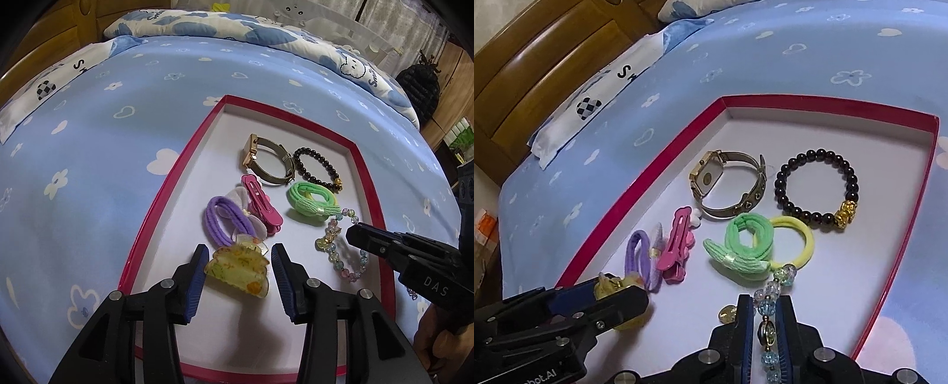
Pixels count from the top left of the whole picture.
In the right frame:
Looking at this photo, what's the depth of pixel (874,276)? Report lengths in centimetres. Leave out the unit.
11.6
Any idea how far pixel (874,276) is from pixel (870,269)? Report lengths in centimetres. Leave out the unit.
0.5
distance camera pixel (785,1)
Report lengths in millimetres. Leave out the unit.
629
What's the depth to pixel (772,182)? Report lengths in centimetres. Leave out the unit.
19.9
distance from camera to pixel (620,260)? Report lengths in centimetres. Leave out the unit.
22.5
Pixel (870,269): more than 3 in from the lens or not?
Yes.
